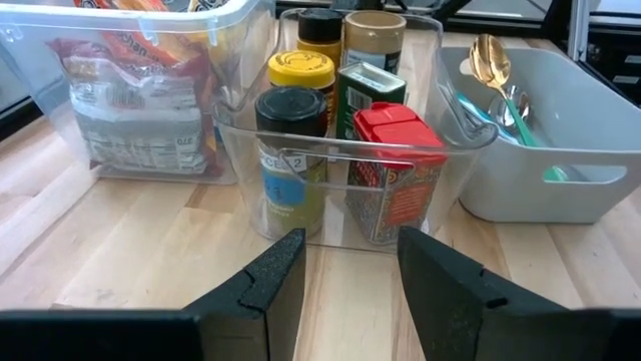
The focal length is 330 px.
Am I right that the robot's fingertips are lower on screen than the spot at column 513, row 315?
no

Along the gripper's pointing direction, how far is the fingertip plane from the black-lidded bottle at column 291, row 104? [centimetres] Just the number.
10.2

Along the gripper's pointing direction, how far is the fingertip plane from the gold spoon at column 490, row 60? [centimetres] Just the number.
26.3

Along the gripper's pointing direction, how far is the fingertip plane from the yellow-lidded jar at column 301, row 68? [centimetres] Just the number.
14.8

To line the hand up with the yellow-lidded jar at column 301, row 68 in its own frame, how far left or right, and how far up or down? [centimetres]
left by 2.6 and up by 5.4

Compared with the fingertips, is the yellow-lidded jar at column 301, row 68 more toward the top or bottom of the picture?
top

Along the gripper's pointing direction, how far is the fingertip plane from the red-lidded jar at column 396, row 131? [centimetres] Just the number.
11.5

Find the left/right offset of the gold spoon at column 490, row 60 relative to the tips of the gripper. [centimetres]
right by 16.3

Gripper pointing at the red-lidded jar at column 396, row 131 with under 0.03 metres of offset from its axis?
no

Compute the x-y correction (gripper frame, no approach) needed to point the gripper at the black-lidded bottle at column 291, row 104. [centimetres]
left by 2.9 and up by 3.4

